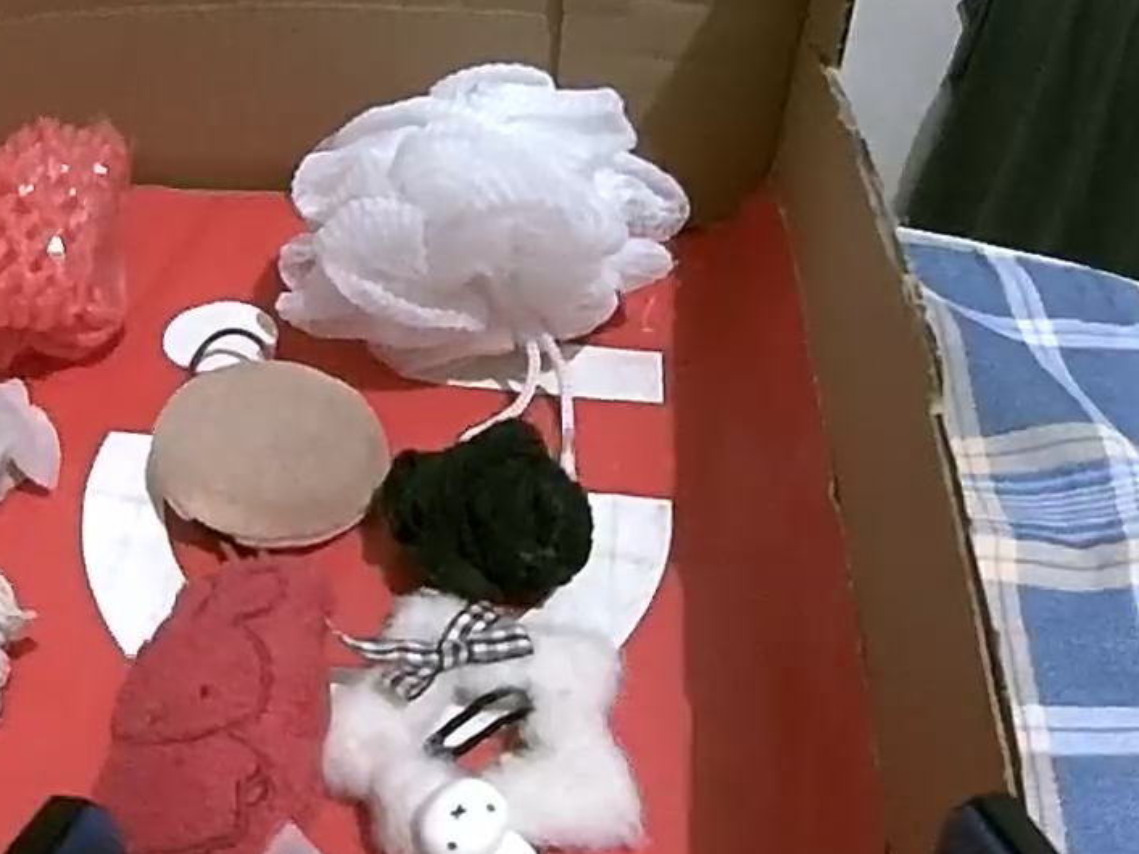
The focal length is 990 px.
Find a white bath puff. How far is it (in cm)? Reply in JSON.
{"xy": [477, 211], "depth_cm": 20.7}
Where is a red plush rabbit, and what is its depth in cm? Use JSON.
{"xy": [219, 743], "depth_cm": 14.6}
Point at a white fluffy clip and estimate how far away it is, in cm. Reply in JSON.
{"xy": [477, 759], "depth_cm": 17.2}
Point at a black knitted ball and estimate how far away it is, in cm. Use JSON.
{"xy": [485, 518], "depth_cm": 19.1}
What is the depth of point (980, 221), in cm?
104.3
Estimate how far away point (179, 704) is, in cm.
15.1
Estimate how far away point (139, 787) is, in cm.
14.5
